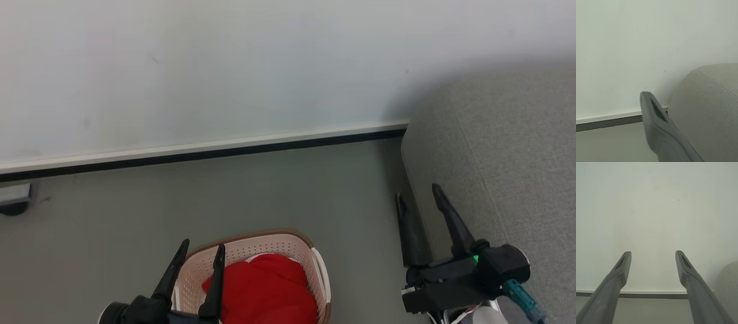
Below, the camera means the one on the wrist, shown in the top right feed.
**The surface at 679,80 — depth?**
81.0 cm.

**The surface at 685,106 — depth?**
65.3 cm.

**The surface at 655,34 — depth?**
63.5 cm.

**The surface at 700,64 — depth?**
83.1 cm.

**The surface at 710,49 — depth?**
82.0 cm.

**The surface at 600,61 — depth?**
56.1 cm.

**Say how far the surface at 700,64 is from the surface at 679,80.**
10.7 cm.

